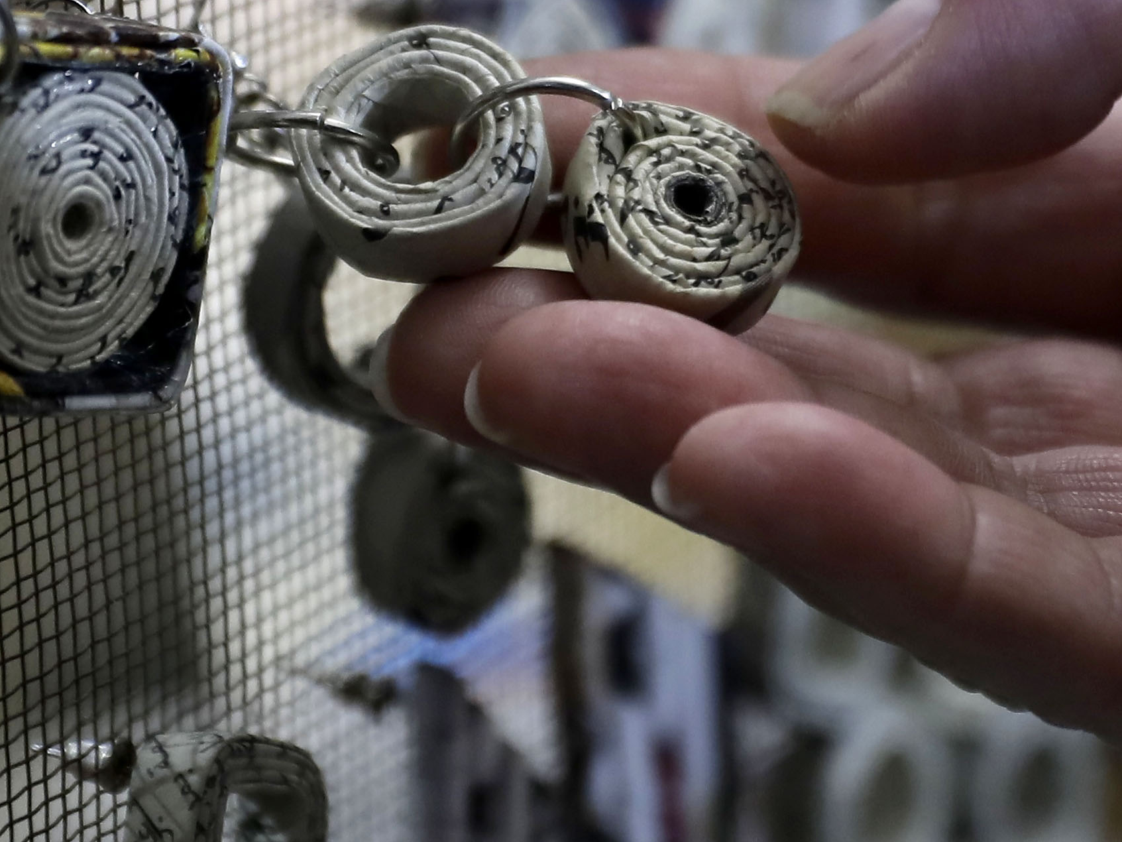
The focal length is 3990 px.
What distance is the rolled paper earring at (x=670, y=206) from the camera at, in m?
0.34m, roughly.
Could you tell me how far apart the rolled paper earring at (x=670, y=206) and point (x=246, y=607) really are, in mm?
Roughly 59mm in a straight line.
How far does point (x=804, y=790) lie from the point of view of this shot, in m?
It's about 0.46m away.
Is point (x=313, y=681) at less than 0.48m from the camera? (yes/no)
Yes
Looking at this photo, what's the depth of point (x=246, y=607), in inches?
It's 14in away.
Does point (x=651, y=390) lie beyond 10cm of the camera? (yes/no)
Yes
